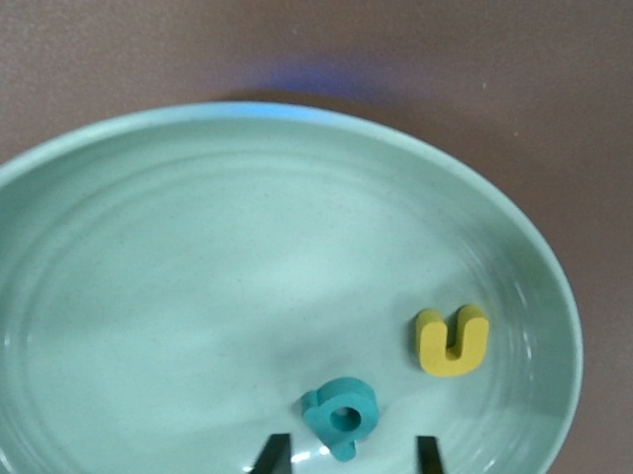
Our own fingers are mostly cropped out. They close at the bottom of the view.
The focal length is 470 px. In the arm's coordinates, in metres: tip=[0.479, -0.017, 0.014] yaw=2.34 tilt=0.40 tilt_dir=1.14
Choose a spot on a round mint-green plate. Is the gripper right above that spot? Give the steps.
Round mint-green plate: at (207, 260)
Where the gripper would land: (353, 445)
Offset right in the image ≈ -0.039 m
Offset up in the image ≈ 0.074 m
Image right, in the arm's axes = (cos(yaw), sin(yaw)) = (cos(2.34), sin(2.34)) = (-0.696, 0.718)
Image up, in the arm's axes = (-sin(yaw), cos(yaw)) = (-0.718, -0.696)
Move = offset right · image right + offset up · image up = -0.039 · (-0.696, 0.718) + 0.074 · (-0.718, -0.696) = (-0.026, -0.080) m
Target = tip + move = (0.479, -0.017) + (-0.026, -0.080) = (0.453, -0.097) m
Length of the move = √((-0.026)² + (-0.080)²) = 0.084 m
Lined up (within 0.02 m)? 0.084 ≥ 0.02, so no
